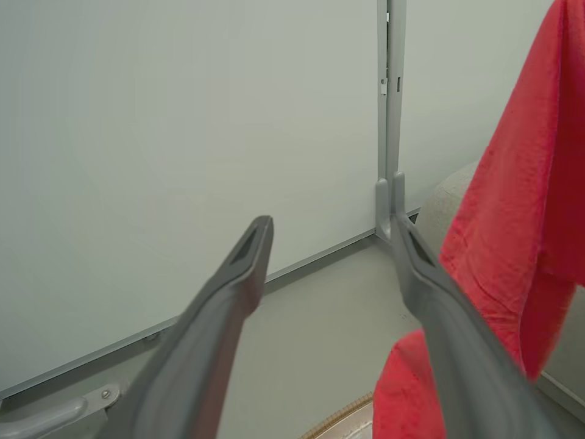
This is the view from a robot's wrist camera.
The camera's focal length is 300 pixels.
Weighing the surface at (362, 114) against the surface at (127, 99) for camera distance, the nearer is the surface at (127, 99).
Weighing the surface at (56, 224) against the surface at (451, 111) for camera distance, the nearer is the surface at (56, 224).
Weighing the surface at (130, 153) against the surface at (471, 32) for camera distance, the nearer is the surface at (130, 153).
